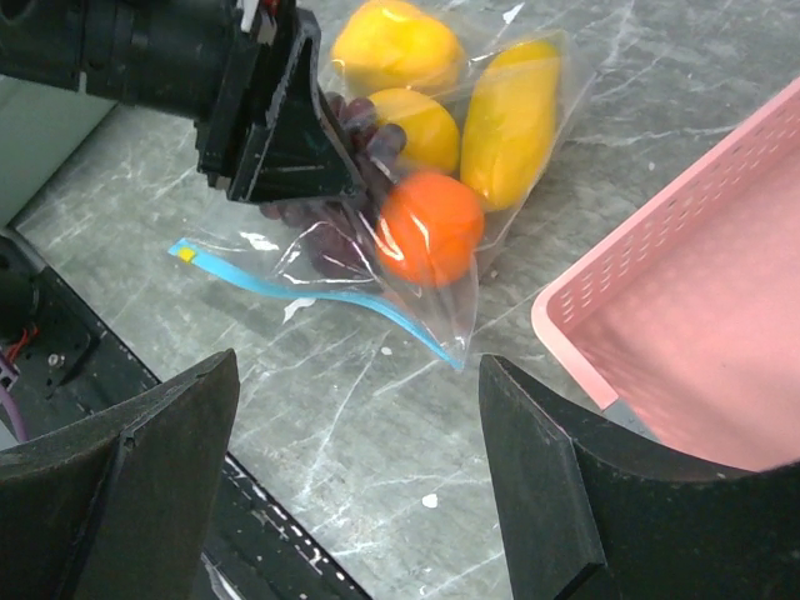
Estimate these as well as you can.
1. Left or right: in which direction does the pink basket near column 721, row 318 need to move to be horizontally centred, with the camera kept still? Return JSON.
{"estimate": "left"}
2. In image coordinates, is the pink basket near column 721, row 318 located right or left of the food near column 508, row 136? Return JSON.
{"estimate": "right"}
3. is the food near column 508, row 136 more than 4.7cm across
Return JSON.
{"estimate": true}
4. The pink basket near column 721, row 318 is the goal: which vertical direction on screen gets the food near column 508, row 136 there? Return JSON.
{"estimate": "down"}
